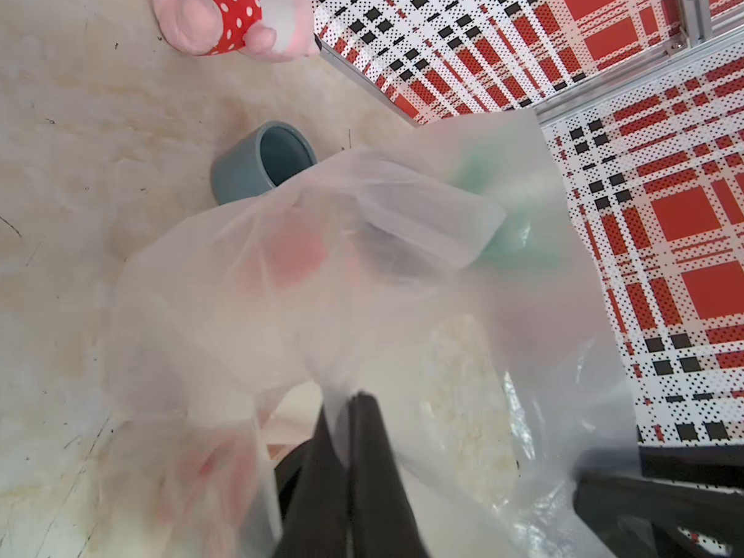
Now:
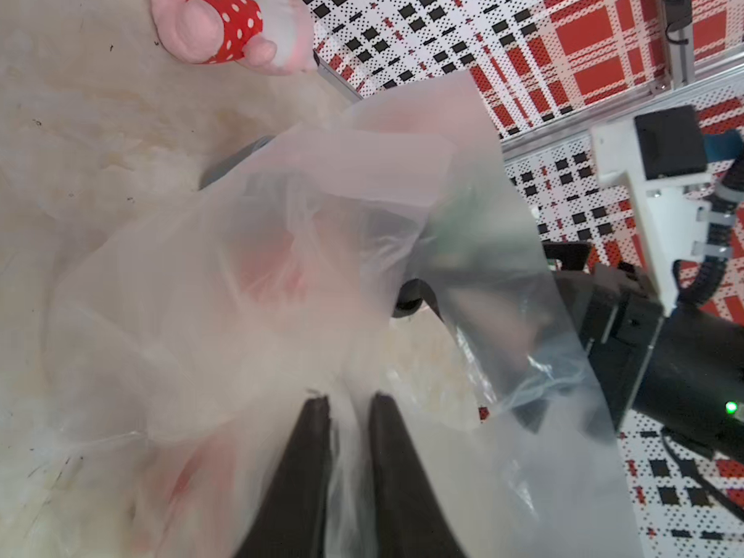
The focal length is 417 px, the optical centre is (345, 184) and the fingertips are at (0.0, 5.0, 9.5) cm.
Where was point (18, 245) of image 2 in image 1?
[40, 237]
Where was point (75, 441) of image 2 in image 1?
[106, 417]
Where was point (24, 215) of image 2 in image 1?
[44, 209]
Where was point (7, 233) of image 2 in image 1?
[29, 226]
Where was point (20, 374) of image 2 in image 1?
[50, 356]
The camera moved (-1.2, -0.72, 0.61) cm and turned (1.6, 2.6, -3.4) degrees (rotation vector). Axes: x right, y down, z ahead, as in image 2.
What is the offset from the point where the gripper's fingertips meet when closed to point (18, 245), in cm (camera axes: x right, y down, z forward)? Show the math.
Same point in image 1: (40, 237)
Lens distortion: small, but non-square pixels can throw off triangulation
Estimated depth ≈ 25.7 cm
Right of the camera ≈ -20.3 cm
Down from the camera ≈ 3.5 cm
Offset = (right, down, depth) - fingertips = (-20.3, 3.5, 25.7) - (0.0, 5.0, 9.5) = (-20.3, -1.5, 16.2) cm
Between the fingers? no
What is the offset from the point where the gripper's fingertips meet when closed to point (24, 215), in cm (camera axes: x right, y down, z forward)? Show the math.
Same point in image 1: (44, 209)
Lens distortion: small, but non-square pixels can throw off triangulation
Estimated depth ≈ 26.4 cm
Right of the camera ≈ -20.5 cm
Down from the camera ≈ 1.8 cm
Offset = (right, down, depth) - fingertips = (-20.5, 1.8, 26.4) - (0.0, 5.0, 9.5) = (-20.5, -3.2, 16.9) cm
Between the fingers? no
